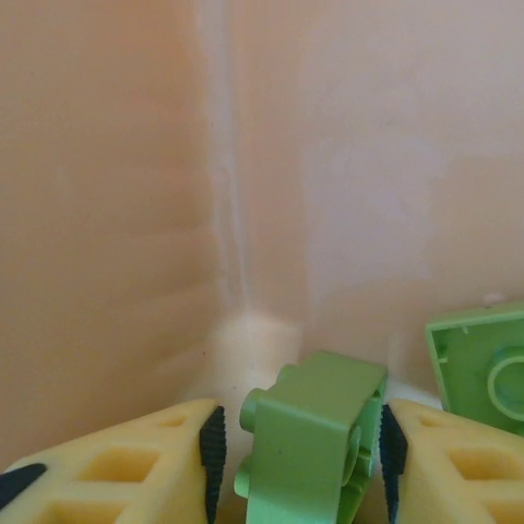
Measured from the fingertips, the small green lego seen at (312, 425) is 0.017 metres away.
